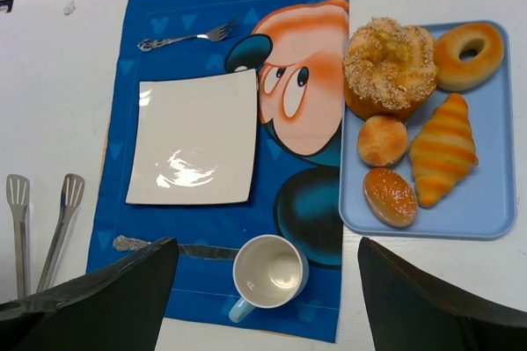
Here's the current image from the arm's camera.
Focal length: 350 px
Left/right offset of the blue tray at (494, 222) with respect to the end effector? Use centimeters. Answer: 27.6 to the right
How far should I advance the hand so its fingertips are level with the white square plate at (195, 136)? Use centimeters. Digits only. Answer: 35.1
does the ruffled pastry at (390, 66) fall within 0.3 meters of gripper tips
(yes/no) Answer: no
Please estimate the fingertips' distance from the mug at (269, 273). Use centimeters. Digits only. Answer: 33.2
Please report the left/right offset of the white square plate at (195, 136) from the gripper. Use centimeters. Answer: 13.3 to the left
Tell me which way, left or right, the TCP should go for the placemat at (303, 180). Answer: right
